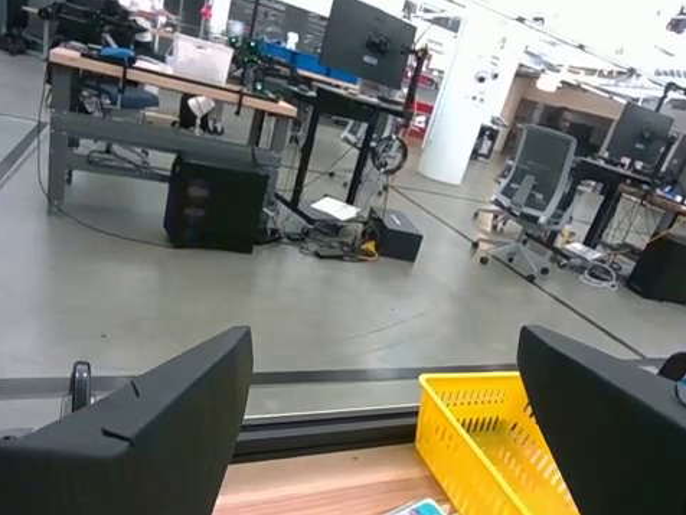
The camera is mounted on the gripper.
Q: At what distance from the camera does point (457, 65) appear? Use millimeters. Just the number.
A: 4587
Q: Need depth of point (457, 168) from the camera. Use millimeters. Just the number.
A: 4984
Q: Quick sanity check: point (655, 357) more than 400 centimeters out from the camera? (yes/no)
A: No
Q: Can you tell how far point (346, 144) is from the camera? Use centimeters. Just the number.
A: 424.1
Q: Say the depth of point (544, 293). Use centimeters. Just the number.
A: 312.1
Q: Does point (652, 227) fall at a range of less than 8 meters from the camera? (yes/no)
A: Yes
